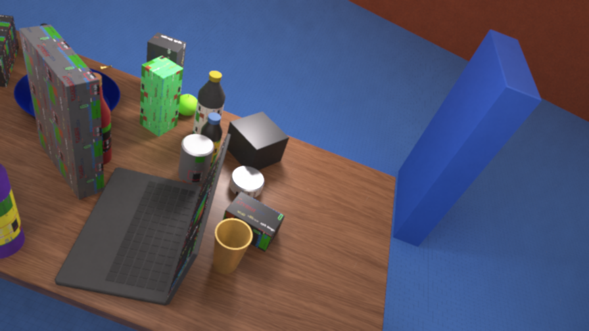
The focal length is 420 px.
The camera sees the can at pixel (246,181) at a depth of 103.2 centimetres.
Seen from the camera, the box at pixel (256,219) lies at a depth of 92.0 centimetres.
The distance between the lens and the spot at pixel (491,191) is 242.1 centimetres.
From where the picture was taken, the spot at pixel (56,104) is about 77.5 centimetres away.
